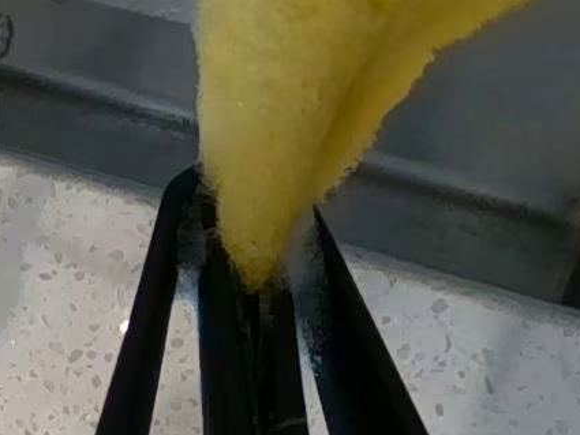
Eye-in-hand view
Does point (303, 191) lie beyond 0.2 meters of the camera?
no
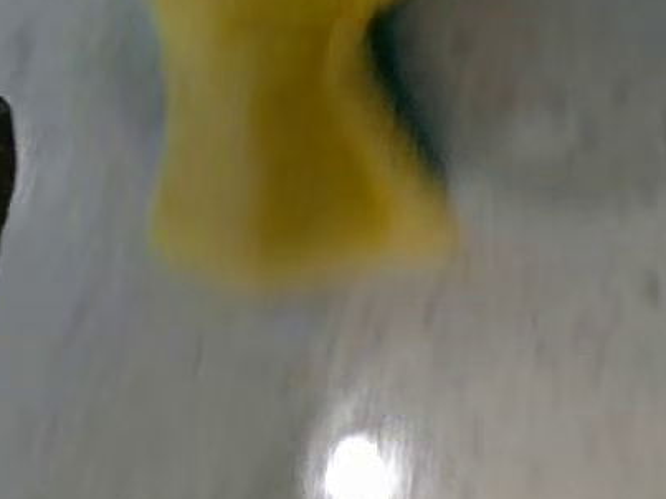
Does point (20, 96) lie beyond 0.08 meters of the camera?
yes
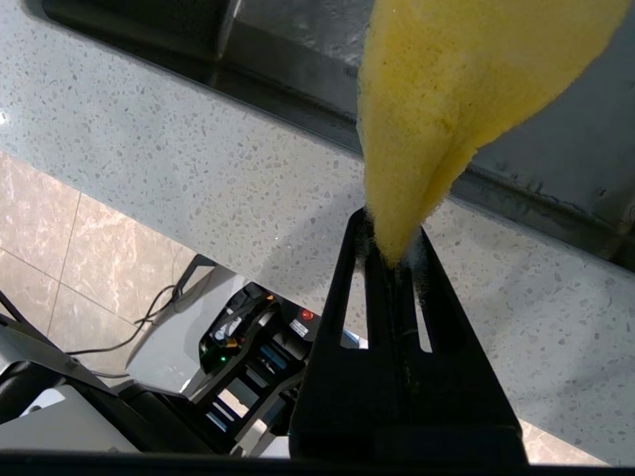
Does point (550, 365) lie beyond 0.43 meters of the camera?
no
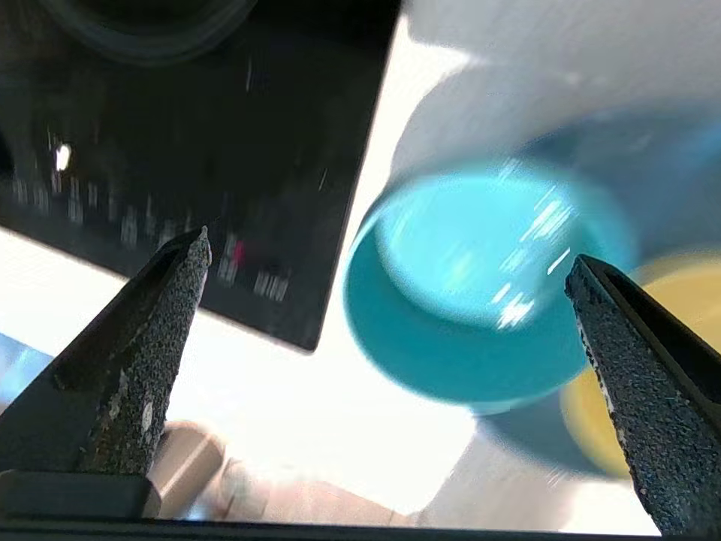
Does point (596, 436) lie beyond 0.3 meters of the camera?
no
